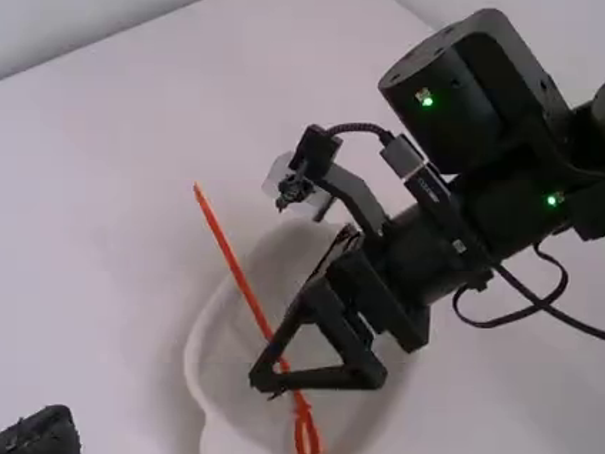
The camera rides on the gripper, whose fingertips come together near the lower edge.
The side of the gripper that the shallow white plastic dish near column 216, row 431 is on is the left.
The remaining forward travel before the fingers are even with the shallow white plastic dish near column 216, row 431 is 165 mm.
